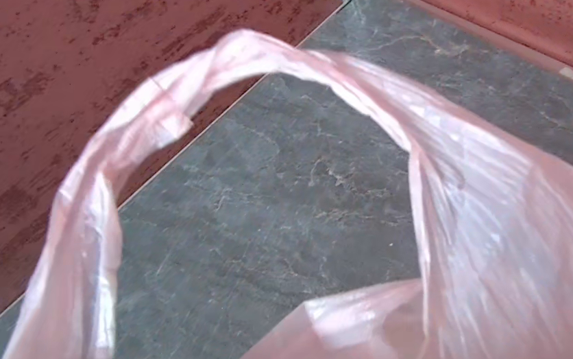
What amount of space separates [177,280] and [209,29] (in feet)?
0.80

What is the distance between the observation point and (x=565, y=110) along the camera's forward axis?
35.8 cm

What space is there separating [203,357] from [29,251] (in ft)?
0.79

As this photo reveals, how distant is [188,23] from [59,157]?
165 millimetres

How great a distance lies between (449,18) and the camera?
18.18 inches

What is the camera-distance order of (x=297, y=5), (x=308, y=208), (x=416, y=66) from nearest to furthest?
(x=308, y=208) < (x=416, y=66) < (x=297, y=5)

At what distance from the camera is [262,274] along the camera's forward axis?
0.40m

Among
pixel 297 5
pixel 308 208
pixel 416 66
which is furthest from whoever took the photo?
pixel 297 5

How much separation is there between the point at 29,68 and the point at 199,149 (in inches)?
5.69

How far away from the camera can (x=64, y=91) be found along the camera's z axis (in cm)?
47.3

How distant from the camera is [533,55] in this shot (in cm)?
39.8

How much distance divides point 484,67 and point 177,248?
1.049 ft

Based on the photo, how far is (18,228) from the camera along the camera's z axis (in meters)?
0.52

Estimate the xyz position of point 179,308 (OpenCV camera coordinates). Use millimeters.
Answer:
(-76, 94, 417)

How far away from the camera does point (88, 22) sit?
0.45 meters

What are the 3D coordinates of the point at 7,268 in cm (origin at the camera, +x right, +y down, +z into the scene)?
(-24.6, 7.4, 53.2)

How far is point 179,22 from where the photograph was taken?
49.9 centimetres

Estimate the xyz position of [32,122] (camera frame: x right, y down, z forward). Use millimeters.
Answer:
(-206, -49, 472)

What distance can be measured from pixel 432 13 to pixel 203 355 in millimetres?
371

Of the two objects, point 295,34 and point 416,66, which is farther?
point 295,34

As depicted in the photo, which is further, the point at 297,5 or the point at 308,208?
the point at 297,5

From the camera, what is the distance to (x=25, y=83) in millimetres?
452

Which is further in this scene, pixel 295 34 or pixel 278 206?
pixel 295 34
